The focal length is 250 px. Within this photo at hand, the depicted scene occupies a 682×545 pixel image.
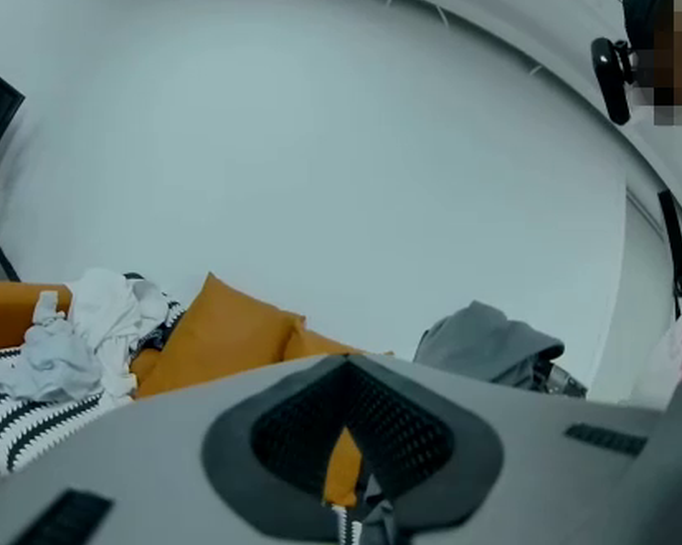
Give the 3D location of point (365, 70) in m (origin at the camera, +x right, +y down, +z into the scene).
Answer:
(0.113, -0.914, 0.905)

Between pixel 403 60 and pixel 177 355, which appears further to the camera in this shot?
pixel 403 60

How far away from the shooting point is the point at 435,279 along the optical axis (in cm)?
89.9

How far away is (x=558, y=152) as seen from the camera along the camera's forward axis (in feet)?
3.207

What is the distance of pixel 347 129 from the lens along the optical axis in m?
0.889

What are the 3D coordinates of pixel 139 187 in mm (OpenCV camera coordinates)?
(-834, -322, 822)

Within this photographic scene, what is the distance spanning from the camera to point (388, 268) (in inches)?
34.75

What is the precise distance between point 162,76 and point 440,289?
161.2cm

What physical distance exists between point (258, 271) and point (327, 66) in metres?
0.950

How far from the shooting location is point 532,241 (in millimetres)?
948

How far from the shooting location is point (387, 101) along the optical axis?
907 millimetres

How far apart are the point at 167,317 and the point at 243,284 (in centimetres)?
27.2

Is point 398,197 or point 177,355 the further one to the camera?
point 398,197

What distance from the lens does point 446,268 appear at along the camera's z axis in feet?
2.966

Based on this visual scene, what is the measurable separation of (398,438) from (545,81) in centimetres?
193.8

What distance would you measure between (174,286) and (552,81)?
2294 mm

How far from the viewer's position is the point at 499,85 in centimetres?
95.6

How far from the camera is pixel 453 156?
923 millimetres

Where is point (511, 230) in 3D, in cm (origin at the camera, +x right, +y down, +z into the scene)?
(73.4, -16.3, 93.9)

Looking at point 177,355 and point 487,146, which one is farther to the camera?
point 487,146

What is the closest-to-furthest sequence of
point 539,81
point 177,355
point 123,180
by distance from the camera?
point 177,355
point 123,180
point 539,81

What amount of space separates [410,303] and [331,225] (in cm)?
39.9

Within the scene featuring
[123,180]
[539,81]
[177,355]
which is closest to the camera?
[177,355]
